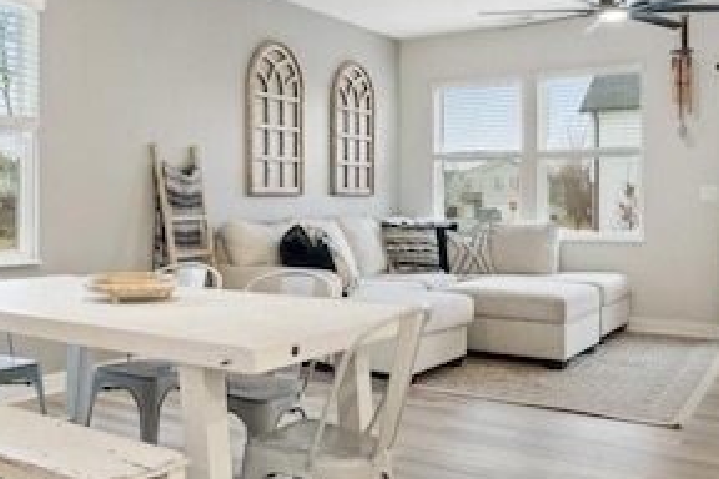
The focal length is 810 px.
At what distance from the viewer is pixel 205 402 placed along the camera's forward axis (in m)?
2.04

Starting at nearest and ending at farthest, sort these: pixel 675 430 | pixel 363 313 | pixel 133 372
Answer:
pixel 363 313 → pixel 133 372 → pixel 675 430

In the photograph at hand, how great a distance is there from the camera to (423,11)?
679 cm

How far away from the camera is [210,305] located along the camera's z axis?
8.58 ft

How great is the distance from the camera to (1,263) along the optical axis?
402cm

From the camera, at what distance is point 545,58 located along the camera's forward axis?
7358 millimetres

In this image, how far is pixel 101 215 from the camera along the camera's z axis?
15.1ft

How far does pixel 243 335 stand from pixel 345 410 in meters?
0.69

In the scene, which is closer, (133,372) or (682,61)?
(133,372)

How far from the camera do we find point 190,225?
5.14m

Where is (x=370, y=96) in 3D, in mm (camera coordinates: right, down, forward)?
(74, -1335, 7484)

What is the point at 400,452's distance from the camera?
3637 millimetres

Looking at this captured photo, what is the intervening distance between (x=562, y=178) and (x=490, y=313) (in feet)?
7.05

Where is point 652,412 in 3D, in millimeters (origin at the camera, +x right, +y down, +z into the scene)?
(1453, 868, 4505)

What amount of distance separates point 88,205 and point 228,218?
134 centimetres

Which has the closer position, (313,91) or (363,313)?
(363,313)

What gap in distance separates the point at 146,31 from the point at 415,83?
3589 mm

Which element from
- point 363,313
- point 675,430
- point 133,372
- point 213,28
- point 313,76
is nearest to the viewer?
point 363,313

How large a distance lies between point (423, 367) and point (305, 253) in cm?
102

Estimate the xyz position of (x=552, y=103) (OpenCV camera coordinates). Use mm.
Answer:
(1654, -1220, 7422)

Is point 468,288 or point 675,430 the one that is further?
point 468,288

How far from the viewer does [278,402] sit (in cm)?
262

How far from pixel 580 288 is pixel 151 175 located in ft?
10.1
